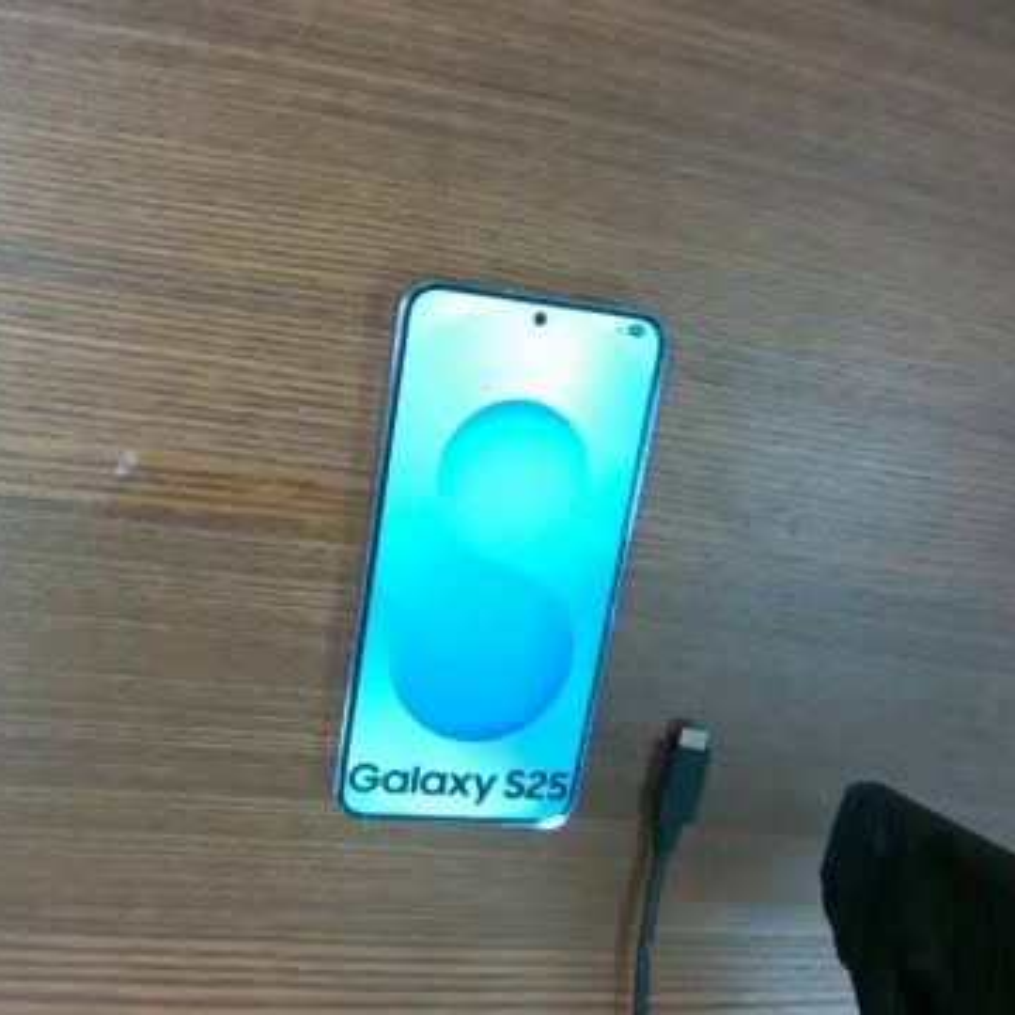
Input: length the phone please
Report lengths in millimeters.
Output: ~146 millimeters
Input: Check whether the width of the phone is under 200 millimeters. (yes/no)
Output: yes
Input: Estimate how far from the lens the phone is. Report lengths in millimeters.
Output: ~235 millimeters
